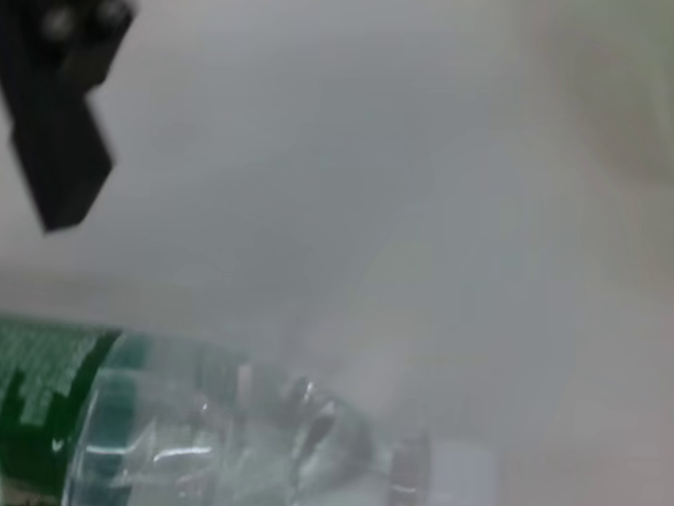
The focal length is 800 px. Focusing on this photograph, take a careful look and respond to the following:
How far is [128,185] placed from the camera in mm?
268

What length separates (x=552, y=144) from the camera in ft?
0.926

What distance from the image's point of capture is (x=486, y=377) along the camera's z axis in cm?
24.2

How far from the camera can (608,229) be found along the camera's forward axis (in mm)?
268

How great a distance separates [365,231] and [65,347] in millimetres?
110

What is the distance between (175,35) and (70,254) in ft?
0.310

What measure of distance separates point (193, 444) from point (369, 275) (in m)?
0.091

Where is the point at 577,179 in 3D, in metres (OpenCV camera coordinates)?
(0.082, -0.025, 0.276)

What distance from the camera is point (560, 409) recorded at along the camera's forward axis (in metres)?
0.239

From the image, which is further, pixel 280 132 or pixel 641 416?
pixel 280 132

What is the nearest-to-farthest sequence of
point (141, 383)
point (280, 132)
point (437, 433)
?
point (141, 383) → point (437, 433) → point (280, 132)

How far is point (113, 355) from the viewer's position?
0.187 metres

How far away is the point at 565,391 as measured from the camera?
0.242 metres

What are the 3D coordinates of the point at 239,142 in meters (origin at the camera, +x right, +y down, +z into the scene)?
(-0.034, -0.038, 0.277)

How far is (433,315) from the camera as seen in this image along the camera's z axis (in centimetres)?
25.1

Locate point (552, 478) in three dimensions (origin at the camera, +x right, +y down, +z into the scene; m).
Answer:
(0.061, 0.064, 0.230)

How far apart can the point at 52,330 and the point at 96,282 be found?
0.061m

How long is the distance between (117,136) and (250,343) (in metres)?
0.090

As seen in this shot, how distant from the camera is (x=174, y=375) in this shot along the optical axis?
0.189 meters

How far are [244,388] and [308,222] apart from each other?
8.0cm

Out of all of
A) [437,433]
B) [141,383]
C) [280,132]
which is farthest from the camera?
[280,132]

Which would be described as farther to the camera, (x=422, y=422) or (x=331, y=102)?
(x=331, y=102)
